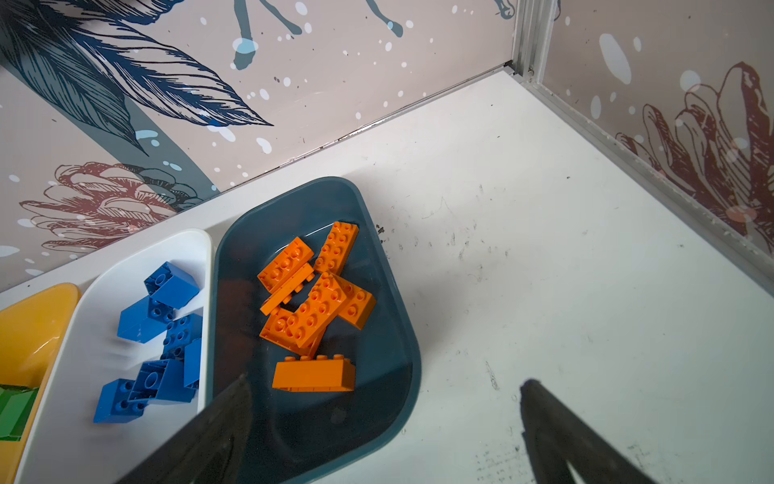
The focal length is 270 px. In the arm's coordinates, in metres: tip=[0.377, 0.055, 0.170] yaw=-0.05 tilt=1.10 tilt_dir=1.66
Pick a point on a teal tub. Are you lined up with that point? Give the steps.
Teal tub: at (335, 422)
Spot straight below the gripper: (436, 421)
Error right in the image ≈ -0.086 m
Error up in the image ≈ 0.001 m
Image right, in the arm's axes = (cos(yaw), sin(yaw)) = (cos(-0.05), sin(-0.05)) = (0.999, -0.050)
Image up, in the arm's axes = (-sin(yaw), cos(yaw)) = (0.050, 0.999)
Move = error right × image right + error up × image up = -0.086 × (0.999, -0.050) + 0.001 × (0.050, 0.999) = (-0.086, 0.005) m
Target = tip + move = (0.377, 0.055) + (-0.086, 0.005) = (0.291, 0.060) m
Length of the move = √((-0.086)² + 0.005²) = 0.086 m
Lined up (within 0.02 m)? 0.086 ≥ 0.02, so no
